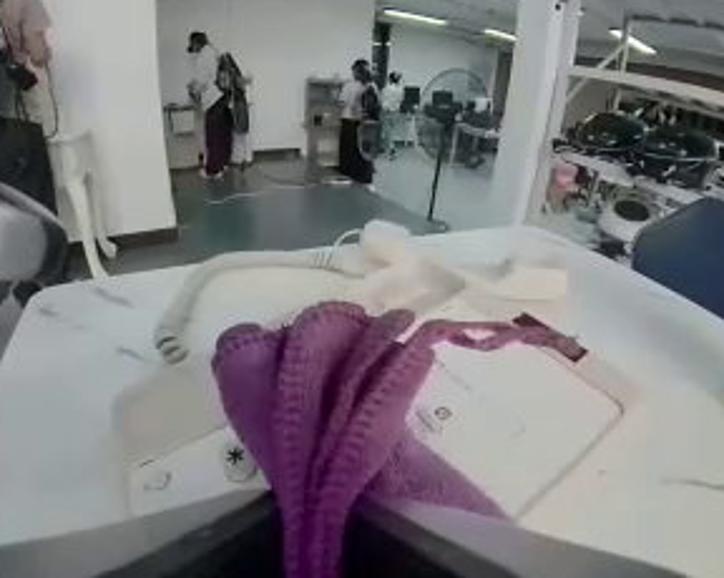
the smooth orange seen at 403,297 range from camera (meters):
smooth orange not visible
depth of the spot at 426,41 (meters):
5.23
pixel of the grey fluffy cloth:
no grey fluffy cloth in view
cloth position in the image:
320,400
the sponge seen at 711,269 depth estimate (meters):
no sponge in this image
